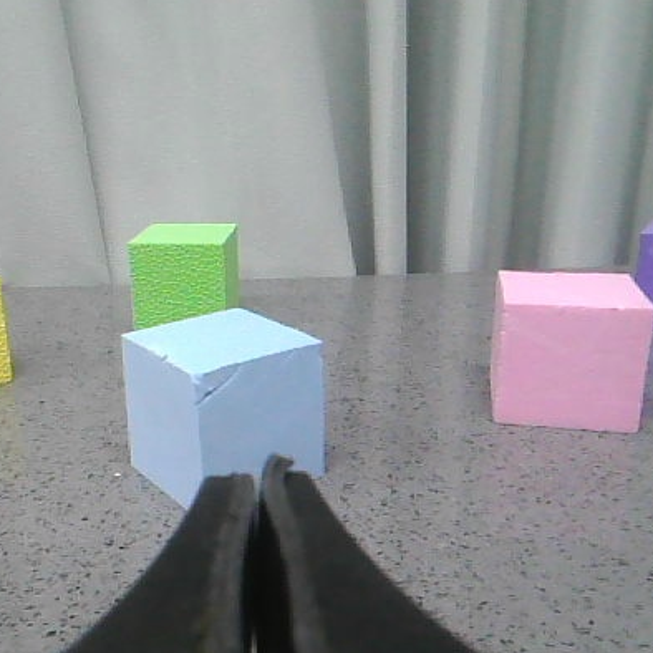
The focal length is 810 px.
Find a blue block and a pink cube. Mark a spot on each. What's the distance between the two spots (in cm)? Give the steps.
Blue block: pixel (226, 383), depth ≈ 29.7 cm
Pink cube: pixel (572, 332), depth ≈ 36.2 cm
Difference in the image plane ≈ 15.3 cm
Depth difference = 36.2 − 29.7 = 6.5 cm
Total distance = √(difference in the image plane² + depth difference²) = √(15.3² + 6.5²) = 16.6 cm
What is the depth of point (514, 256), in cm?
69.9
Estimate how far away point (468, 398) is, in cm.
41.2
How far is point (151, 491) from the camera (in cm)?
33.2
